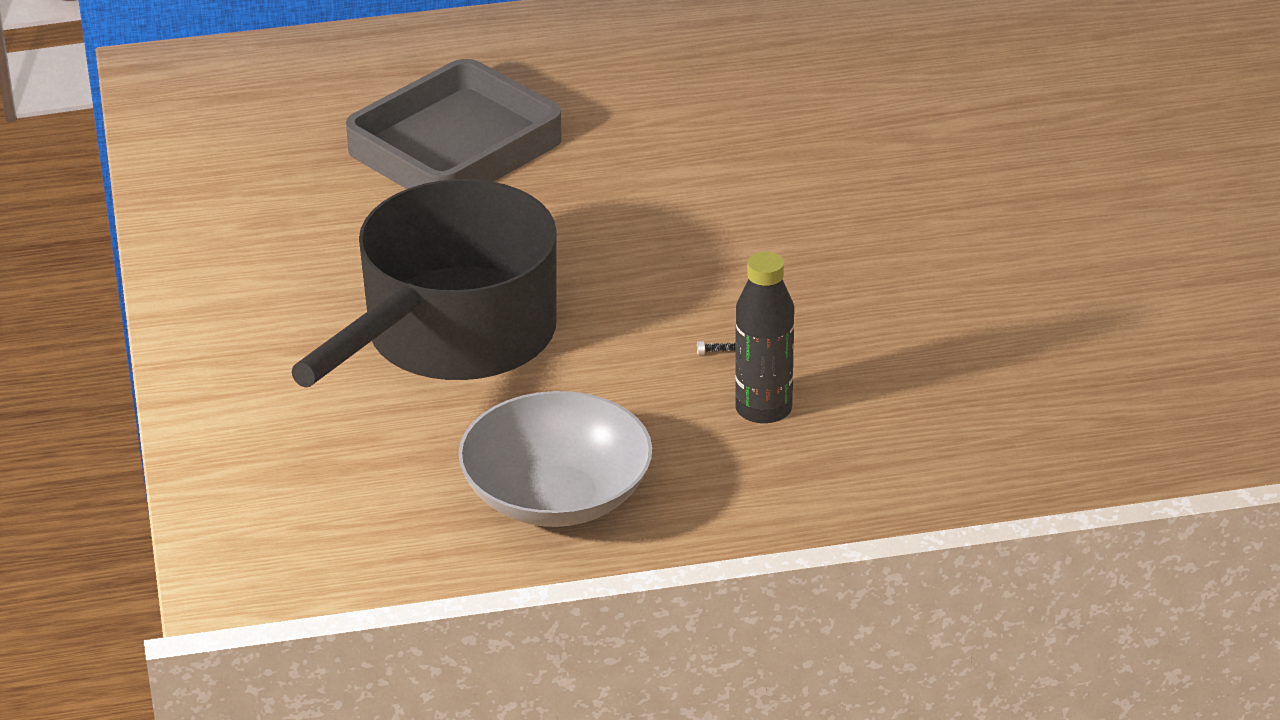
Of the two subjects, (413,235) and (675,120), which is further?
(675,120)

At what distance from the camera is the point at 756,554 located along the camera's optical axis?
2.565m

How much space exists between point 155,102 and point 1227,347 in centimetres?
106.0

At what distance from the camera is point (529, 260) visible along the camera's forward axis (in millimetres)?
2844

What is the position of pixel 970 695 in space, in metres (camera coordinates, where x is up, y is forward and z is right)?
(-0.247, 2.359, 0.243)

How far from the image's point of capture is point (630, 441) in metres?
2.636

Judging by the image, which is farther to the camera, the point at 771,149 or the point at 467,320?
the point at 771,149

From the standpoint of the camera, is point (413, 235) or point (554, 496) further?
point (413, 235)

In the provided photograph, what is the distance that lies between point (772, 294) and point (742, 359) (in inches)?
2.77

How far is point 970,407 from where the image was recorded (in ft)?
8.900

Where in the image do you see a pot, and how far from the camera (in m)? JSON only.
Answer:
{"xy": [451, 255], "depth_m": 2.869}

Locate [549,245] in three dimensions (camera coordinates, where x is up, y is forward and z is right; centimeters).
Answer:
(10.0, 279.4, -7.9)

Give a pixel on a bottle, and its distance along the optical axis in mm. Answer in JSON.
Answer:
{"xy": [764, 342], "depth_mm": 2647}

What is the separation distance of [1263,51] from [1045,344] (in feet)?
1.781

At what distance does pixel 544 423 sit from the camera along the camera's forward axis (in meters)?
2.665

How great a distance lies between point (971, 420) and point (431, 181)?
575 millimetres

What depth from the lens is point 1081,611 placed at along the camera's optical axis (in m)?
2.330

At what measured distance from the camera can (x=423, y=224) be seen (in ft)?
9.321

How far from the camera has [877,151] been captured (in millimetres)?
3025
